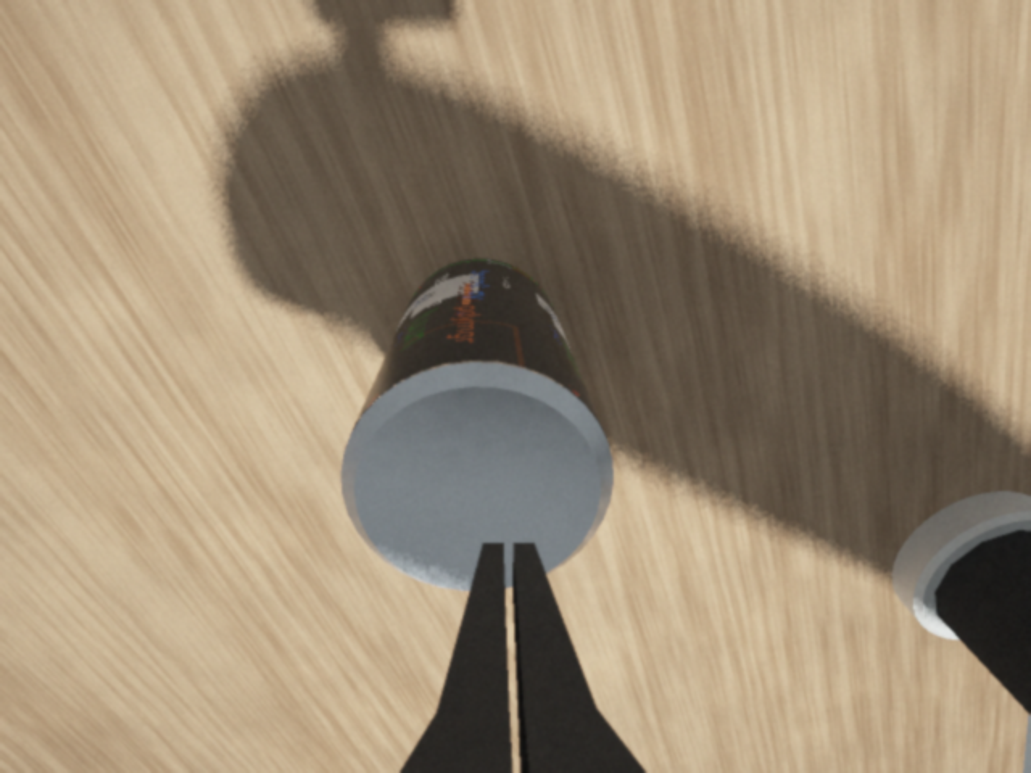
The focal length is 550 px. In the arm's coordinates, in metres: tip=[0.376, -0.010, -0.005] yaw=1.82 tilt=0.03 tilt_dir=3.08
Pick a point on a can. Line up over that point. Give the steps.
Can: pixel (477, 432)
Spot straight below the gripper: (501, 450)
Gap right in the image ~ -0.005 m
Gap up in the image ~ 0.004 m
Image right, in the arm's axes = (cos(yaw), sin(yaw)) = (cos(1.82), sin(1.82)) = (-0.247, 0.969)
Image up, in the arm's axes = (-sin(yaw), cos(yaw)) = (-0.969, -0.247)
Move = gap right * image right + gap up * image up = -0.005 * (-0.247, 0.969) + 0.004 * (-0.969, -0.247) = (-0.003, -0.006) m
New position = tip + move = (0.376, -0.010) + (-0.003, -0.006) = (0.373, -0.016) m
Length of the move = sqrt((-0.003)**2 + (-0.006)**2) = 0.007 m
Lined up already (within 0.02 m)? 0.007 < 0.02, so yes
